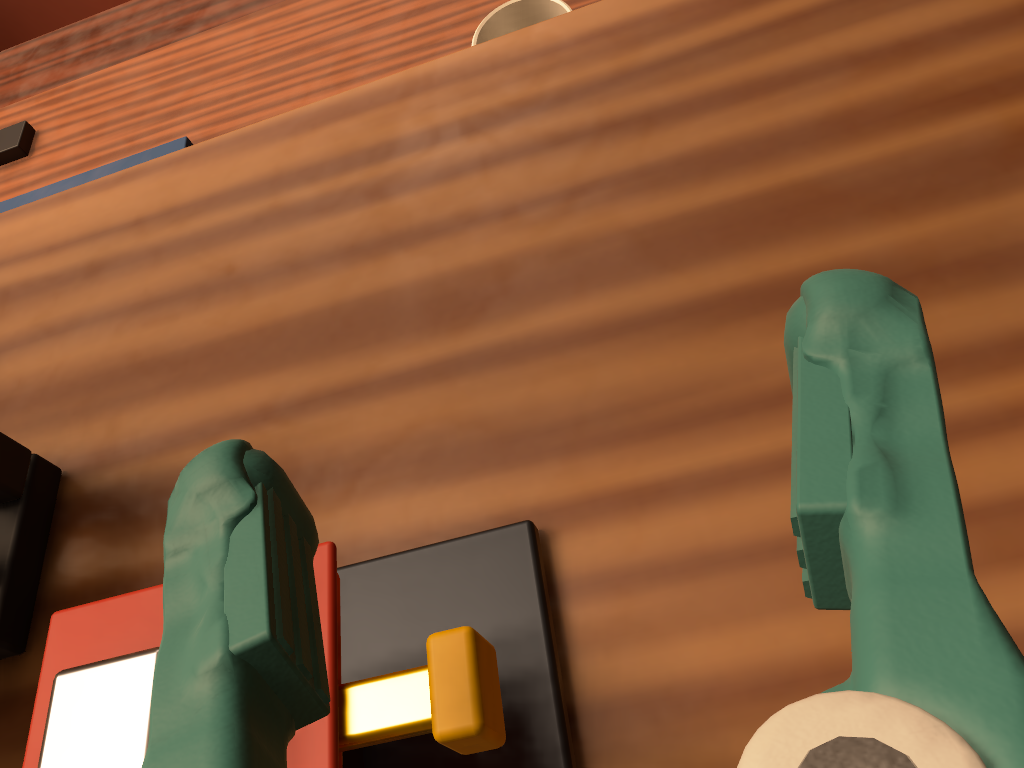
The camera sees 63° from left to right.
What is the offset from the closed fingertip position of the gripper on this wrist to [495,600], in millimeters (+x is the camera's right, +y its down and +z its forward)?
(-7, 54, 105)

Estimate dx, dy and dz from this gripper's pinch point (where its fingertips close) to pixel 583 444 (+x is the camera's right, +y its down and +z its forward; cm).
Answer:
(1.9, 1.4, 13.2)

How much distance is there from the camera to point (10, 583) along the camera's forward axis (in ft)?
0.902

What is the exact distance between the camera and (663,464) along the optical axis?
24.4 cm

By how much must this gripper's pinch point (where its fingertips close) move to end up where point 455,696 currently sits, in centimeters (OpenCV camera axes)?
(-1.3, 5.1, 2.8)

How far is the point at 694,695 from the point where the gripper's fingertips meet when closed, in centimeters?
12.0

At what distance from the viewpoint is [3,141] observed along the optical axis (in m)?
1.030

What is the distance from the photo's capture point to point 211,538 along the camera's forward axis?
0.359 feet

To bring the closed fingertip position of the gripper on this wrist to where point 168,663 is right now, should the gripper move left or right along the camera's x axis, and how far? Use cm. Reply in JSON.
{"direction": "left", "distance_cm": 4.2}

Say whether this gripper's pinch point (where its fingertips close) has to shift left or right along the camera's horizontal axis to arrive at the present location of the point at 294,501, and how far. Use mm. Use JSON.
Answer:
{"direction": "left", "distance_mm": 35}

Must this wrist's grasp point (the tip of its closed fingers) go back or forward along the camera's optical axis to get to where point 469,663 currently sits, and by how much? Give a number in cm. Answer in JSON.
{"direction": "forward", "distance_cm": 3.1}

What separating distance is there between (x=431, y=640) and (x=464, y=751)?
21 millimetres

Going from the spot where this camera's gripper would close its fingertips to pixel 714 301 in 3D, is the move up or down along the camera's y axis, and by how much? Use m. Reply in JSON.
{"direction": "up", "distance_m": 0.031}

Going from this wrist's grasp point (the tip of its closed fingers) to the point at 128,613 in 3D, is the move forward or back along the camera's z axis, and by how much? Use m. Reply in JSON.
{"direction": "forward", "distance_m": 0.059}

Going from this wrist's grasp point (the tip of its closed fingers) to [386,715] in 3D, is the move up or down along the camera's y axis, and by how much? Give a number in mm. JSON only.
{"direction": "down", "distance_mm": 58}

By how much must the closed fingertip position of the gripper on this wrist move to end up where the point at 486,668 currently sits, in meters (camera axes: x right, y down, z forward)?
(-0.008, 0.049, 0.035)

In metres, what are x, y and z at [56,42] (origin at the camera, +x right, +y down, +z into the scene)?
(-0.648, -0.486, 1.191)

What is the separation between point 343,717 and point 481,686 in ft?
0.096

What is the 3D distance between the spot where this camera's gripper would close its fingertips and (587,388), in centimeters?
14.4
